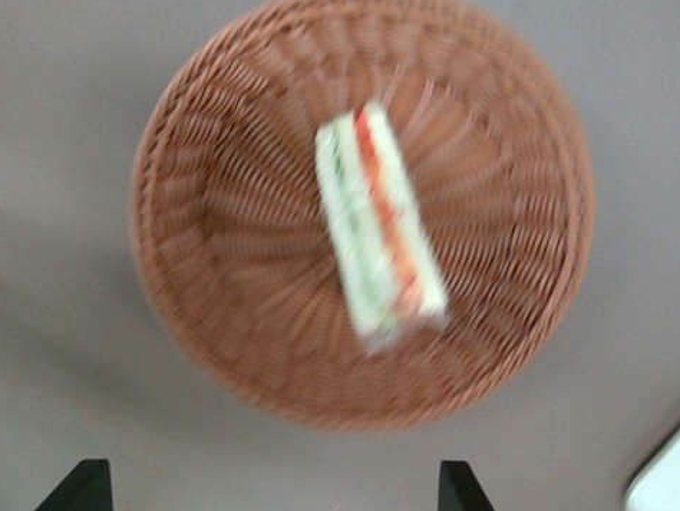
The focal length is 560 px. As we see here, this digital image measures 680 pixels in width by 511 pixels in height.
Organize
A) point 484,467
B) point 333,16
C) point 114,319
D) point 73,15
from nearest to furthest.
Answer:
point 333,16 → point 73,15 → point 114,319 → point 484,467

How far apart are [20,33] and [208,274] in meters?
0.21

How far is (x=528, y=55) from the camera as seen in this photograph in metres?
0.32

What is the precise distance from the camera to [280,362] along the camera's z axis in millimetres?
420

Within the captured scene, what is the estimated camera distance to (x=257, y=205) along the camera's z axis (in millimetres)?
401

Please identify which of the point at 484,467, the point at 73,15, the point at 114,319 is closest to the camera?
the point at 73,15

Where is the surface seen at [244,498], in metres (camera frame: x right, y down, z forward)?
(-0.090, 0.228, 0.505)

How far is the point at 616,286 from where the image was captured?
1.370ft

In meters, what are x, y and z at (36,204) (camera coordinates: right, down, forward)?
(-0.233, -0.039, 0.420)

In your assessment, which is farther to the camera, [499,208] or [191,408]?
[191,408]

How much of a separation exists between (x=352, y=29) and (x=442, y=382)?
9.64 inches

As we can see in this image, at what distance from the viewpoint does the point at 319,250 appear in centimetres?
40.8

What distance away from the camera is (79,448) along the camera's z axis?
19.55 inches

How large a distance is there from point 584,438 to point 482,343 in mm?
148

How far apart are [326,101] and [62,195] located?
213mm

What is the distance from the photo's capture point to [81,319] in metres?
0.45

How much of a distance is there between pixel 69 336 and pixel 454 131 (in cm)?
34.8

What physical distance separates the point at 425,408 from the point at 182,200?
8.91 inches

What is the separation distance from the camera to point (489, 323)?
0.41 meters

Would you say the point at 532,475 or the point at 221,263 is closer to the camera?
the point at 221,263

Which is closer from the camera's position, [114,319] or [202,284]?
[202,284]

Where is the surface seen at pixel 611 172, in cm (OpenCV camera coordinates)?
(18.6, -5.6, 39.0)

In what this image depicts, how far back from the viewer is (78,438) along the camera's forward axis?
0.49m
